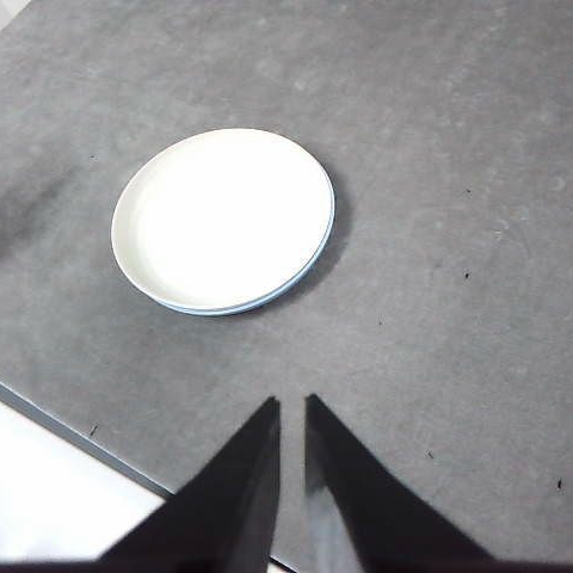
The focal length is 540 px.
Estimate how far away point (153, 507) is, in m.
0.400
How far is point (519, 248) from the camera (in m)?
0.439
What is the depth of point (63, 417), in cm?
45.3
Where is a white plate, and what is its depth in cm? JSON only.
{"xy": [222, 217], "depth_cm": 51.0}
